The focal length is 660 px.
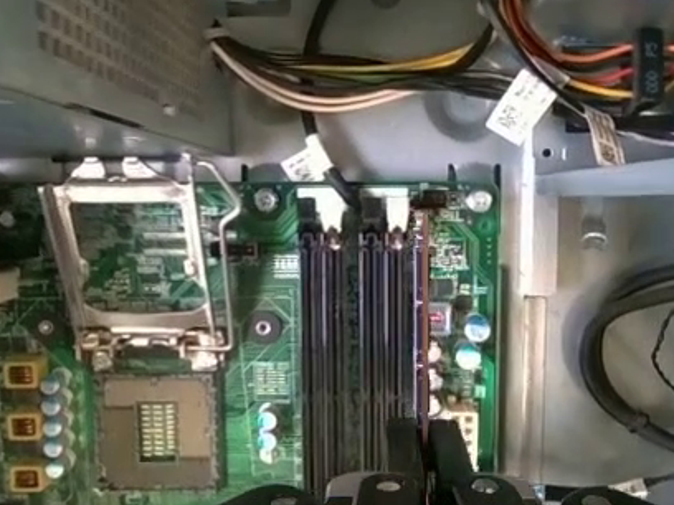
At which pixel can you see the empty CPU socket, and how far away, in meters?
(159, 433), 0.230 meters

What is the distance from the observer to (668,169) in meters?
0.119

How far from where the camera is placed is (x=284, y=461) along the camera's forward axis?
0.756 ft

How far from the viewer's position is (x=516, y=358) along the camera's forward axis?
0.234 metres

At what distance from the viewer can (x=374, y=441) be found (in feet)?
0.728

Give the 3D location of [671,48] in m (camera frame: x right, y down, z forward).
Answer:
(0.102, -0.062, 0.192)

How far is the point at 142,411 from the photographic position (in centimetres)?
23.0

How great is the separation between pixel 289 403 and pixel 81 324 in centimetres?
7.5

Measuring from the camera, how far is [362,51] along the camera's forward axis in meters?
0.226

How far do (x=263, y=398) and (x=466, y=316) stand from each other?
0.249 feet

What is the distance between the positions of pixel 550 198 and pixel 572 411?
0.266 feet

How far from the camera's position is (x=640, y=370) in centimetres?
23.6

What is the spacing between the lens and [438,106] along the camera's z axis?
0.745 ft

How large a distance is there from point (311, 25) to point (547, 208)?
0.103 metres

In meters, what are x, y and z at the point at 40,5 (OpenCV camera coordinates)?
(-0.043, -0.036, 0.098)
